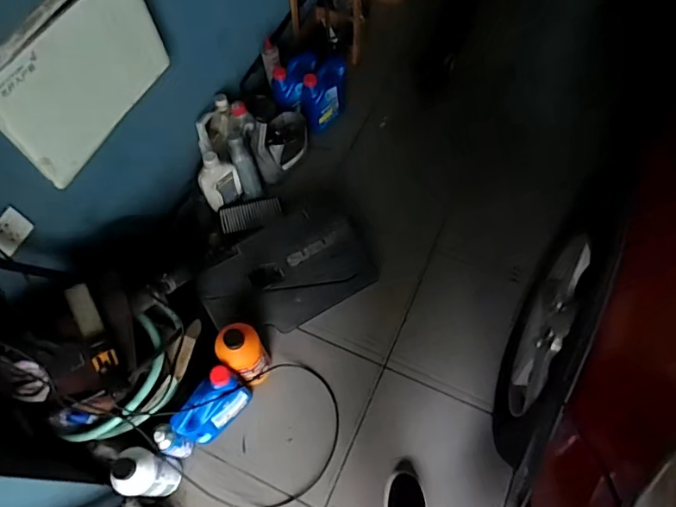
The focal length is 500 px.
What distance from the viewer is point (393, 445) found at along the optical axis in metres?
1.324

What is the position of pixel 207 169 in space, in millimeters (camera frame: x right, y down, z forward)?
(-377, -243, 1451)

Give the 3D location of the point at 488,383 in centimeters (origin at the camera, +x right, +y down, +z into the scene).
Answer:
(38.8, 33.5, 129.7)

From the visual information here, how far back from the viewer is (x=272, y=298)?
1.384m

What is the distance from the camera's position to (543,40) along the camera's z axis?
210.5 centimetres

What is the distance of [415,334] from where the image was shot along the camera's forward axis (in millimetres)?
1382

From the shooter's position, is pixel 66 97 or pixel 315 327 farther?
pixel 315 327

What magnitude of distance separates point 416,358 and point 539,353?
1.165 feet

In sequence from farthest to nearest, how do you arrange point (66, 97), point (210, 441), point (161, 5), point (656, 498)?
1. point (210, 441)
2. point (161, 5)
3. point (66, 97)
4. point (656, 498)

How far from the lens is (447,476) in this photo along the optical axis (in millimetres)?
1268

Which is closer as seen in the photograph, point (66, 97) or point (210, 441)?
point (66, 97)

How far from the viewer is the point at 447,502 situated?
1247mm

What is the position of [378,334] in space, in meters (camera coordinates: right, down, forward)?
(0.112, 0.227, 1.400)

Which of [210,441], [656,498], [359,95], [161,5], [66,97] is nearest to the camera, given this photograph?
[656,498]

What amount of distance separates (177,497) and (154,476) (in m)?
0.187

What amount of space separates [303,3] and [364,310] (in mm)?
1139

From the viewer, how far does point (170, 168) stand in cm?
137.1

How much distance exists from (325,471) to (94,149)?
964 mm

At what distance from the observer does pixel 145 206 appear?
4.389ft

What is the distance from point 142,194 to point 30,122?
1.210ft

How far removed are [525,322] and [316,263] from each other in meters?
0.572

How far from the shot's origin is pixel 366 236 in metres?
1.458

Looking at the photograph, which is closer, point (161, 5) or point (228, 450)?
point (161, 5)
